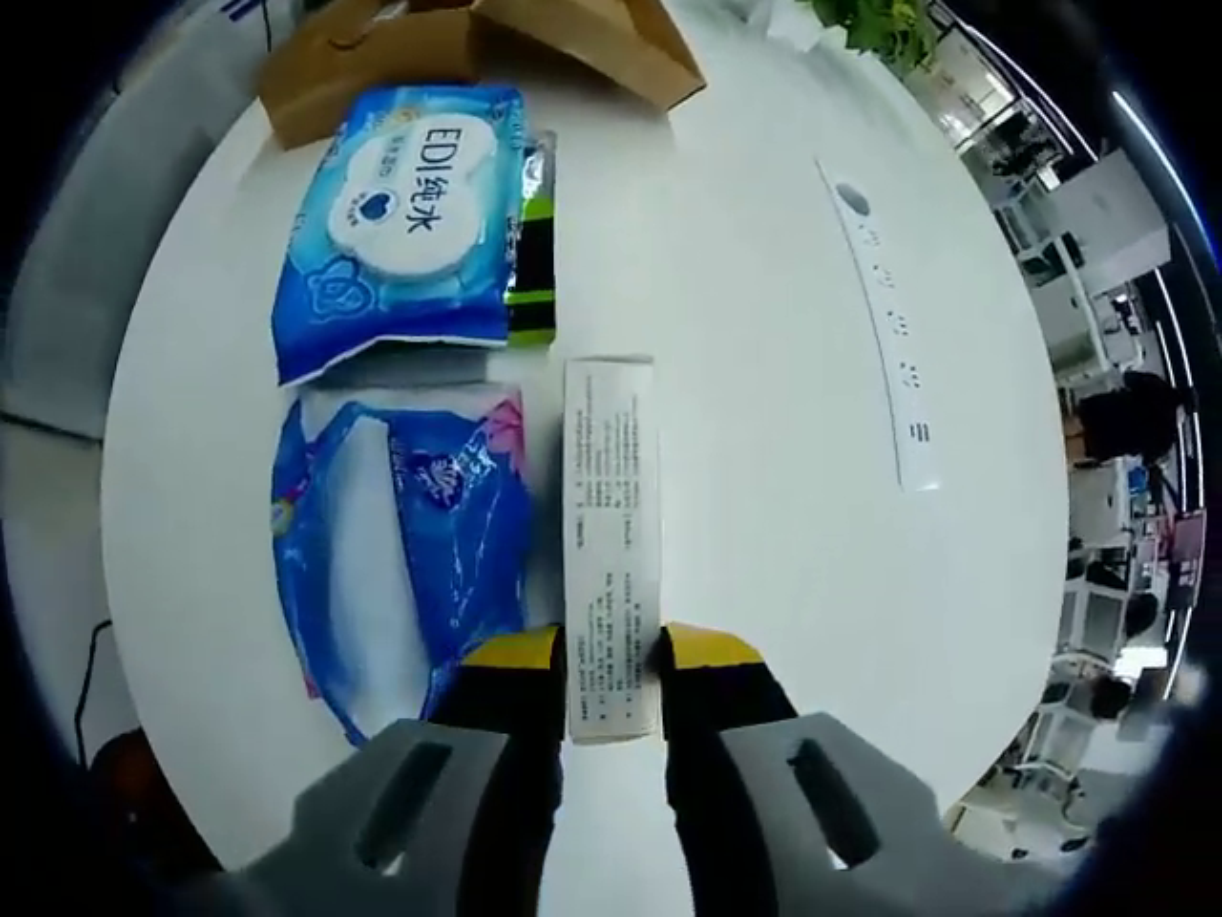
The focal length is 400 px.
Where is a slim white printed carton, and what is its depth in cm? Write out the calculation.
Location: (611, 516)
Opposite edges: (564, 550), (660, 549)
Size in pixels = sqrt((660 - 564)**2 + (550 - 549)**2) = 96 px
Actual size ~ 2.7 cm
Depth = focal length * actual size / size in pixels = 400 * 2.7 / 96 = 11.2 cm
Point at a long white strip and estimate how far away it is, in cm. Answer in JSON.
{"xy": [888, 325], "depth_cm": 23.6}
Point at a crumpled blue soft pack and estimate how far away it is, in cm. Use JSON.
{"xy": [411, 554], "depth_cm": 10.0}
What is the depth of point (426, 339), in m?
0.125
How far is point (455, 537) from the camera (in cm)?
10.7
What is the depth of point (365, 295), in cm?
12.5
